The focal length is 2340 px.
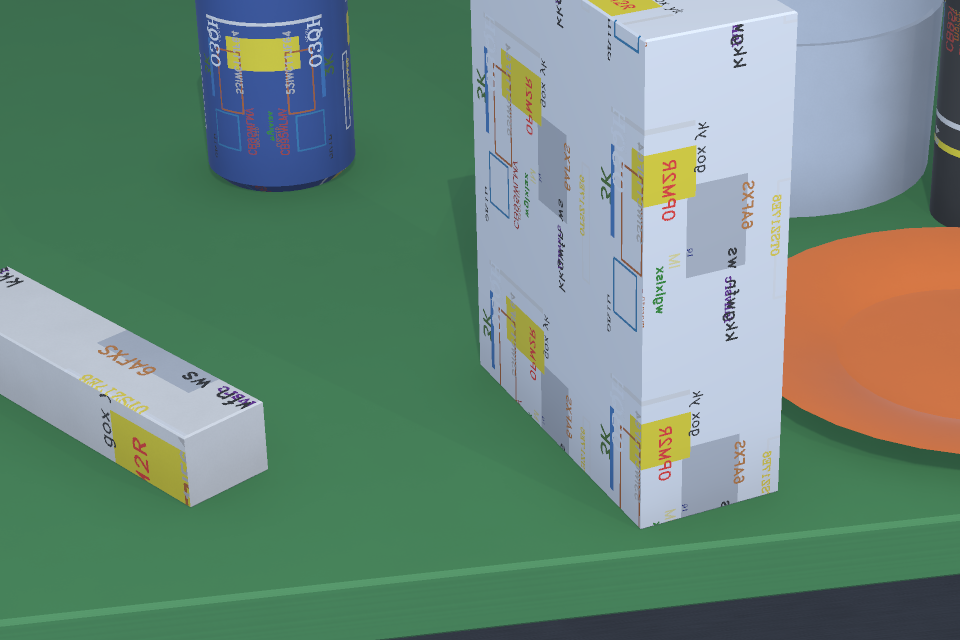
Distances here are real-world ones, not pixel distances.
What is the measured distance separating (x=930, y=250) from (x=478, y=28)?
282 millimetres

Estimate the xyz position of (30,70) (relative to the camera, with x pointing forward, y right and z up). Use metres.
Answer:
(1.417, -0.272, 0.151)

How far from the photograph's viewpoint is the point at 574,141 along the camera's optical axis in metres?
0.929

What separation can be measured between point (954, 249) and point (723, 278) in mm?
269

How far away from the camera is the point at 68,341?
1.035 m

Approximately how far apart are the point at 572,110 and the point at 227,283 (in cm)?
29.1

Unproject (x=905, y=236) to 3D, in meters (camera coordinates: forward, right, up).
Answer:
(1.154, 0.210, 0.041)

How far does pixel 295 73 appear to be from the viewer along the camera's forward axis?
1217mm

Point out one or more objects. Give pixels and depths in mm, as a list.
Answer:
- box [639,236]: 893 mm

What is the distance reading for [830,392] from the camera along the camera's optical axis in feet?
3.363

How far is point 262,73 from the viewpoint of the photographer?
3.984ft

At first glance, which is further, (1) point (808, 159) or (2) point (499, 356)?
(1) point (808, 159)

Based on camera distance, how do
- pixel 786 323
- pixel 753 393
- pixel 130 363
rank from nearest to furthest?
pixel 753 393 < pixel 130 363 < pixel 786 323

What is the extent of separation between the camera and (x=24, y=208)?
1.241 metres

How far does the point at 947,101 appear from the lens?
1169 mm

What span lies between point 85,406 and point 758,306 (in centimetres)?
29.5

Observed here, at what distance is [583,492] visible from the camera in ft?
3.210

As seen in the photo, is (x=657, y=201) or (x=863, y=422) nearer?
(x=657, y=201)
